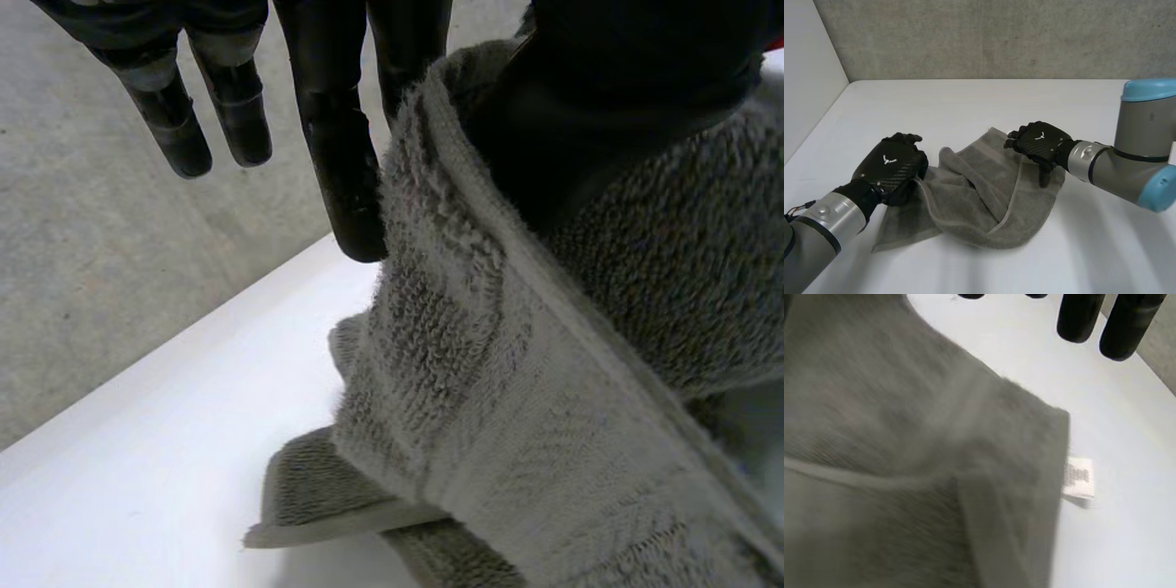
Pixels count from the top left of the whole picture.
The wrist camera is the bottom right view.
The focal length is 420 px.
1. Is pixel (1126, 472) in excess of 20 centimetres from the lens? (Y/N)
Y
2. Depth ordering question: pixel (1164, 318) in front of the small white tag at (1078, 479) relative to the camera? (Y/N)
N
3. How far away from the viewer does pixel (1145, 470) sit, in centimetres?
42.5
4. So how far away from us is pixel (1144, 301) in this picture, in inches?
5.1
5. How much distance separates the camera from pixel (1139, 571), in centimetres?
32.5
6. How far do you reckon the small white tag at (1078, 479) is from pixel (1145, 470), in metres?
0.104
